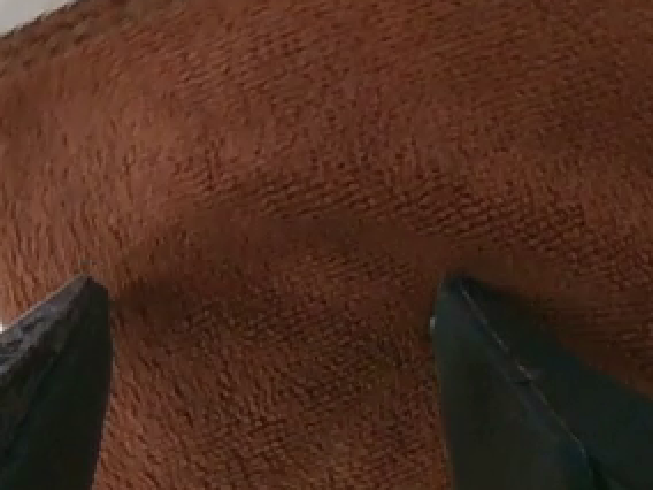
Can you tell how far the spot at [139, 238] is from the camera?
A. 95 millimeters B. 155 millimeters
B
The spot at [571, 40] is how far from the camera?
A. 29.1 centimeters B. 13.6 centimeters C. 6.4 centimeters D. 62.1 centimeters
B
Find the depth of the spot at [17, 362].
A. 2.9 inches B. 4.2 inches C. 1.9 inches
B
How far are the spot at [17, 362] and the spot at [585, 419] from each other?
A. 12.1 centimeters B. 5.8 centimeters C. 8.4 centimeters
B
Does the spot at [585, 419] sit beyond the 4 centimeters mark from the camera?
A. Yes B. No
A
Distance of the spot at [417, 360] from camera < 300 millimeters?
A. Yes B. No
A
